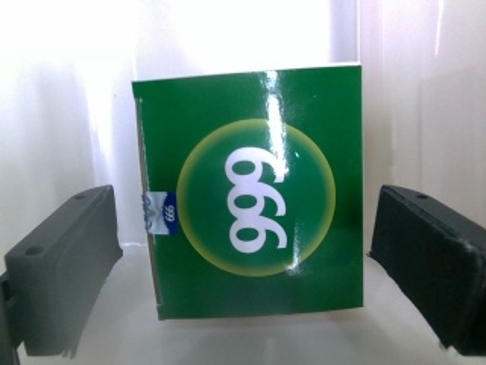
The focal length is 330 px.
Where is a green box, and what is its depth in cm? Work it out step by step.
Pixel: (251, 136)
Edge pixels: (246, 74), (263, 313)
Span in the image = sqrt((263 - 246)^2 + (313 - 74)^2) = 240 px
Real span ≈ 8.3 cm
Depth = focal length * real span / span in the image = 330 * 8.3 / 240 = 11.4 cm
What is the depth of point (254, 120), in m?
0.11
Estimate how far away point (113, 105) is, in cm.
19.5
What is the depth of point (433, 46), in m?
0.18
